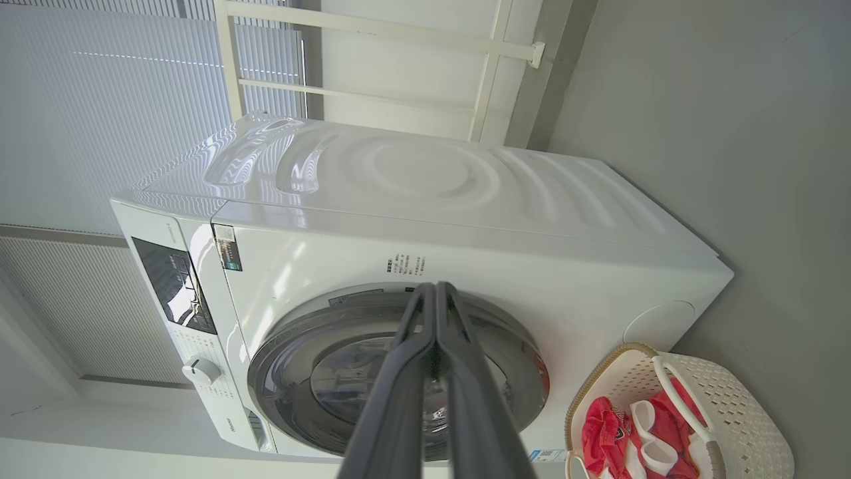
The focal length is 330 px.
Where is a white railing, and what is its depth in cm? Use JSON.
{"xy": [494, 47], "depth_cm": 109.5}
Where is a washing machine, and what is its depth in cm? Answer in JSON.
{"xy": [290, 228], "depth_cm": 40.7}
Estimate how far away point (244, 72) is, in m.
1.221
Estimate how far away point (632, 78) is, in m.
0.742
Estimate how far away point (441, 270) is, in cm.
43.8
